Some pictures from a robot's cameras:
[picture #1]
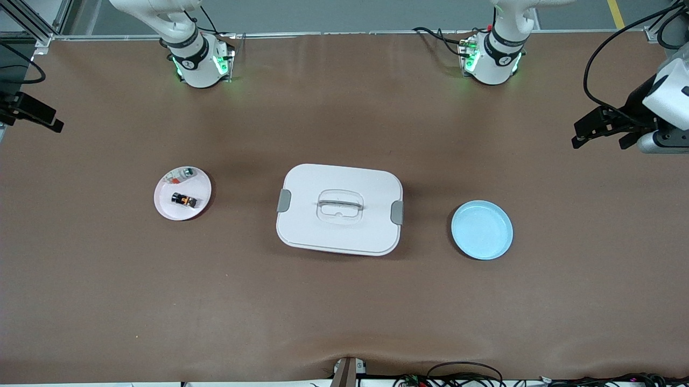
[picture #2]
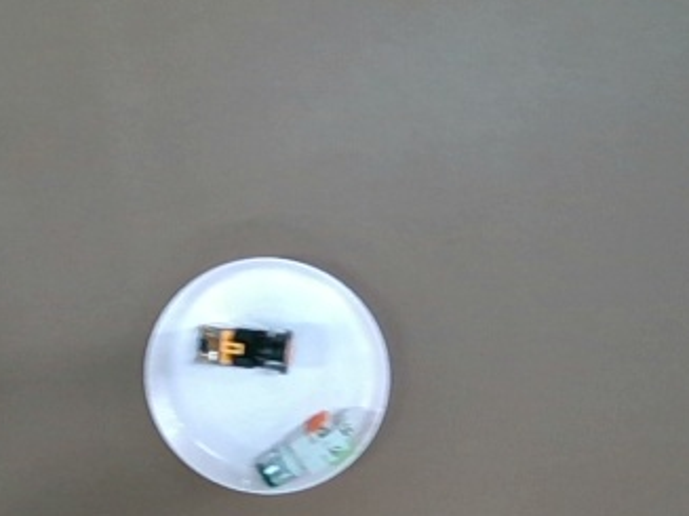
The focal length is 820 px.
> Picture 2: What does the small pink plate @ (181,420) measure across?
19.0 cm
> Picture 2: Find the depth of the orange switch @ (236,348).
60.1 cm
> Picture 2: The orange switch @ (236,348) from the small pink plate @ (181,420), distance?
8.3 cm
